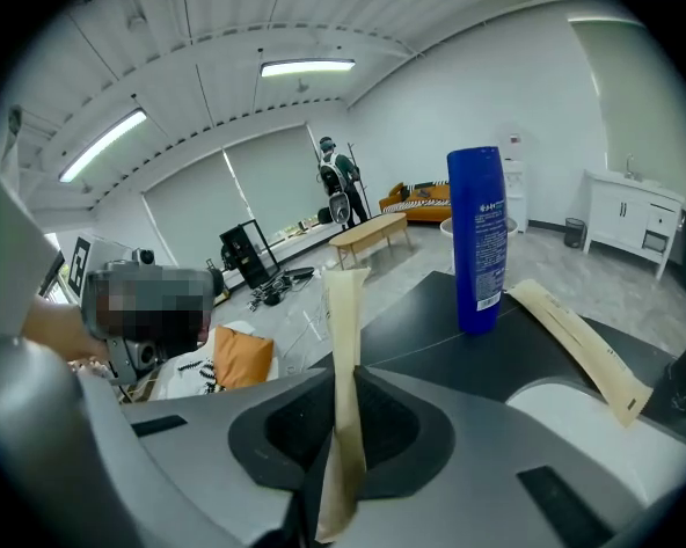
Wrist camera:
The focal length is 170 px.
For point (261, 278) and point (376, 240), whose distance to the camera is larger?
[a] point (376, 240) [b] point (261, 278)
[b] point (261, 278)

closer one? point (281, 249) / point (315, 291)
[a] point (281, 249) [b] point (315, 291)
[b] point (315, 291)

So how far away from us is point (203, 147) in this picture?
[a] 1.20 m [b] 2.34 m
[b] 2.34 m

